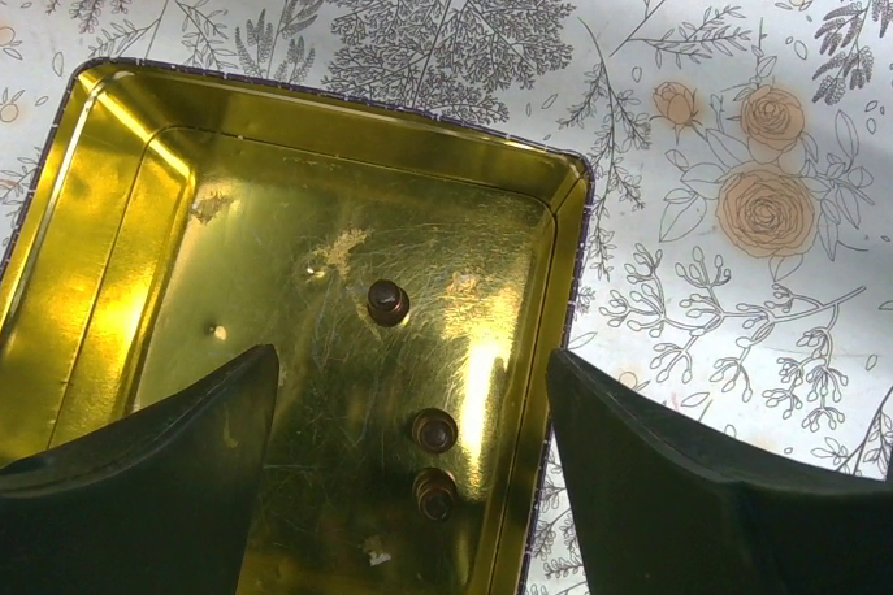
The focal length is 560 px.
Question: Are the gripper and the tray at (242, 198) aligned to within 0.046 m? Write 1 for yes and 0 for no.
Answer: 0

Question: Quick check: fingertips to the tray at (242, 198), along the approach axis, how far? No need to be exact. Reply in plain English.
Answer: Roughly 0.09 m ahead of the tips.

